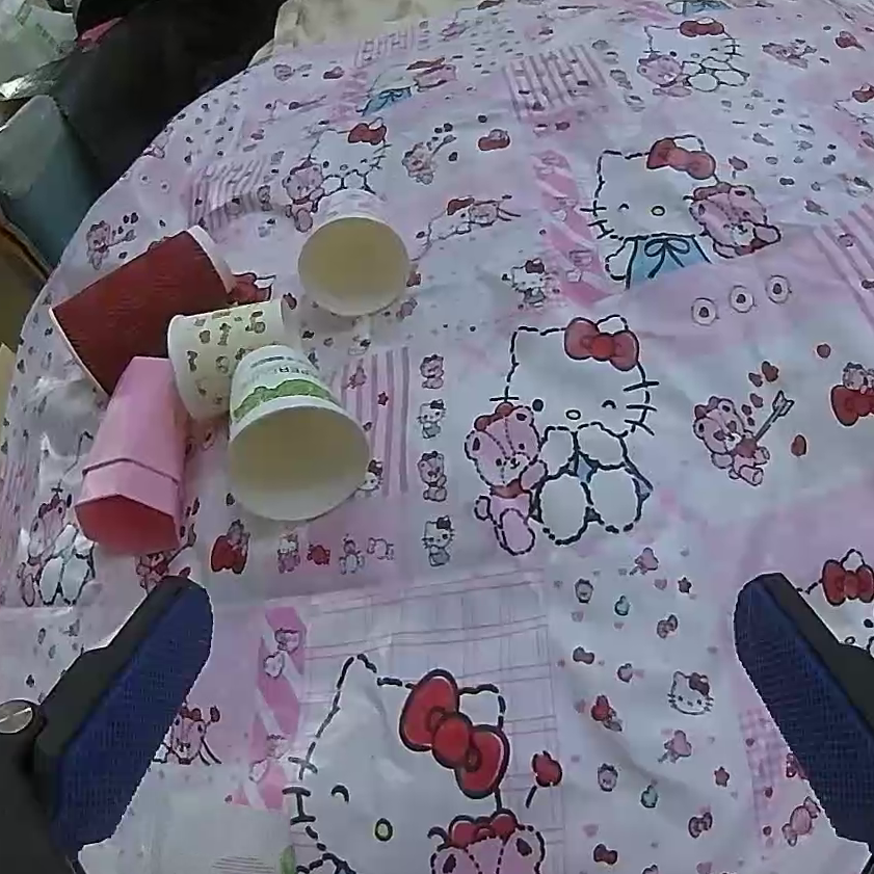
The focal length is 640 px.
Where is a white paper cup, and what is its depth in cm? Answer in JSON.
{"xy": [298, 455], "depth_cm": 30.7}
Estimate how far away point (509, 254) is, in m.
0.404
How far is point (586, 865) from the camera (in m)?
0.183
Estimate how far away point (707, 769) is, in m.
0.193
